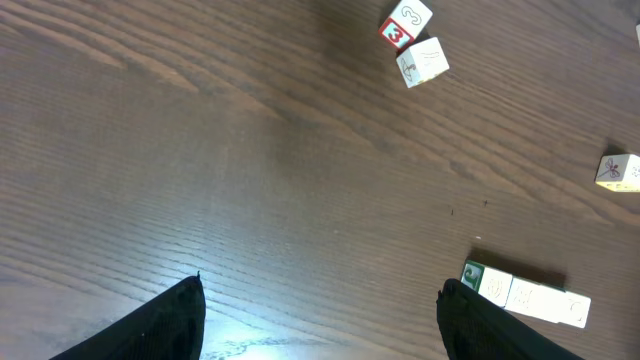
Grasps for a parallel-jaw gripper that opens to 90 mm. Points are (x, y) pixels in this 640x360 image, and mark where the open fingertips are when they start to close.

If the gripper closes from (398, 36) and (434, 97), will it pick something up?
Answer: No

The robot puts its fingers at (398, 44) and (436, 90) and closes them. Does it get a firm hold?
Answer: No

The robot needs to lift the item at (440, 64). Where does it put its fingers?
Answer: [[374, 67], [456, 70]]

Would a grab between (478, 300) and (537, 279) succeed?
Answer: No

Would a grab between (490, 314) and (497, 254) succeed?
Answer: Yes

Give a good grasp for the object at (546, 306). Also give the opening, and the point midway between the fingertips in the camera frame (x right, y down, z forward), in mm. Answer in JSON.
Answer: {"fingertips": [[510, 318], [523, 266]], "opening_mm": 53, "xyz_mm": [193, 111, 319]}

